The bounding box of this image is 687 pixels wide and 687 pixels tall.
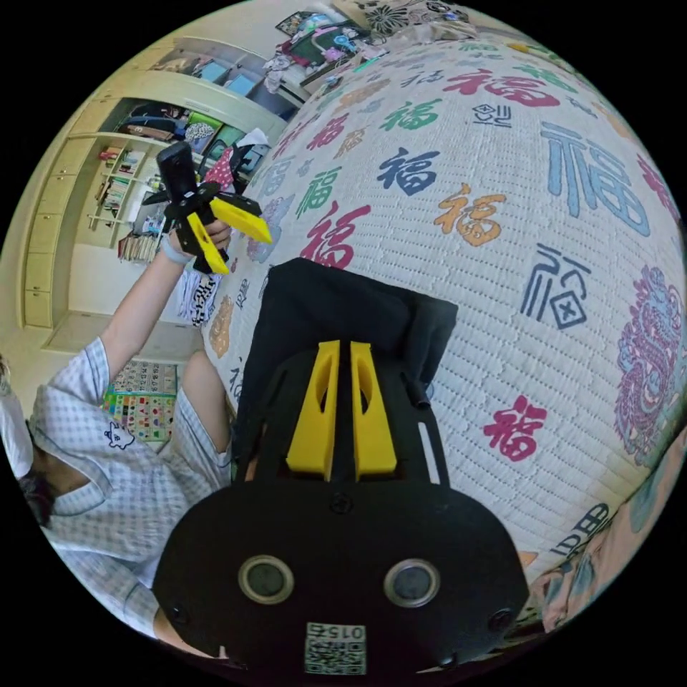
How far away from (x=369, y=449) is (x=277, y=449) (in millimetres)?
32

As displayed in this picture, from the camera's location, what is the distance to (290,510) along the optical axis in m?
0.042

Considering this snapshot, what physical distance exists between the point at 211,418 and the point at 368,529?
0.665m

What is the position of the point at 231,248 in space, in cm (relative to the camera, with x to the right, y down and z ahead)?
(-39.2, -35.1, 58.1)

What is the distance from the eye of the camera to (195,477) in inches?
14.87

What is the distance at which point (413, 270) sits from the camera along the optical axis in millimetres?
183

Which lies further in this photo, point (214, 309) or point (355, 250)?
point (214, 309)

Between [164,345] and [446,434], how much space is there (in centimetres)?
301.0

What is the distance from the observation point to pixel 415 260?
0.181 meters

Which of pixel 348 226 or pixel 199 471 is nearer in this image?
pixel 348 226

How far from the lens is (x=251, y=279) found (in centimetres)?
42.4

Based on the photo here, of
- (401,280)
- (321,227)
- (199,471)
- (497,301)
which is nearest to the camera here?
(497,301)

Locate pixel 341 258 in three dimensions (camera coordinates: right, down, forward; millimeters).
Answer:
(-4, -117, 242)

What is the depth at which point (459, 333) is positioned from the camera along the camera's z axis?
15.5cm

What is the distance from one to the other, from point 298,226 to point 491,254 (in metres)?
0.318

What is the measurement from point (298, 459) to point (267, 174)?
80.0cm

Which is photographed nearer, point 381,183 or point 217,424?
point 381,183

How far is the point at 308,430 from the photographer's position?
0.070m

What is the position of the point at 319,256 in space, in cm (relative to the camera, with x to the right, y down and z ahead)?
(-3.6, -13.5, 27.1)

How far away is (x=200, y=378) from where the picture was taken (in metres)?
0.545

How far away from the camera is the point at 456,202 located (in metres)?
0.152

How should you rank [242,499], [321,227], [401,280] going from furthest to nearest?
1. [321,227]
2. [401,280]
3. [242,499]

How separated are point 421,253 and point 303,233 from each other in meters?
0.222
